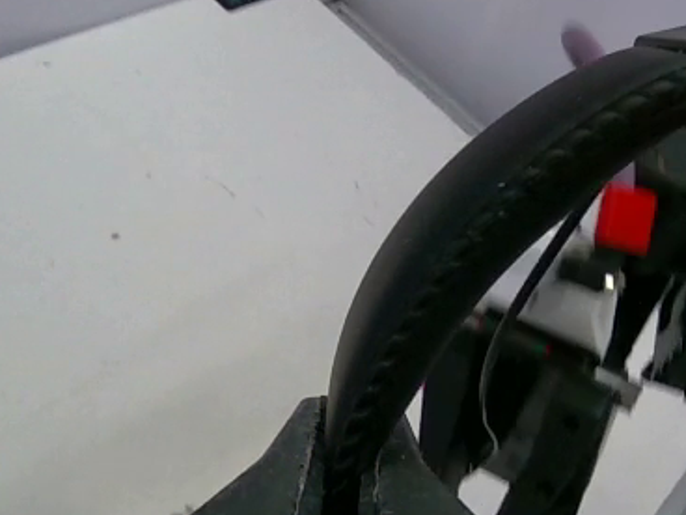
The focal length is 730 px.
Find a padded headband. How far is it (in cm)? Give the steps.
Pixel: (552, 152)
Opposite edges: (328, 401), (658, 48)
Span in pixels = sqrt((658 - 328)^2 + (401 - 48)^2) = 483 px
Real span: about 6.9 cm
Distance = focal length * real span / span in pixels = 730 * 6.9 / 483 = 10.4 cm
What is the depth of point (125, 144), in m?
0.658
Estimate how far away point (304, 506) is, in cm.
9.2
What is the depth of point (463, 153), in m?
0.107
